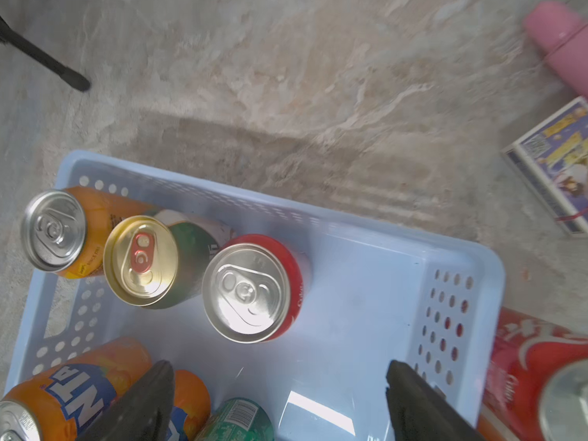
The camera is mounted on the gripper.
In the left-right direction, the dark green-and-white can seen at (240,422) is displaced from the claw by 35 mm left.
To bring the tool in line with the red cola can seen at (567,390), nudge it right.
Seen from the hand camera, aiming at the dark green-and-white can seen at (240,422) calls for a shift down.
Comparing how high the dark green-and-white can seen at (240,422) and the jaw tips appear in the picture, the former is lower.
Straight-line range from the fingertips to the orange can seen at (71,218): 181 mm.
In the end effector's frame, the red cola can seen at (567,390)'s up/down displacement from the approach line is 34 mm down.
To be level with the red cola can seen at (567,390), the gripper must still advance 17 mm.
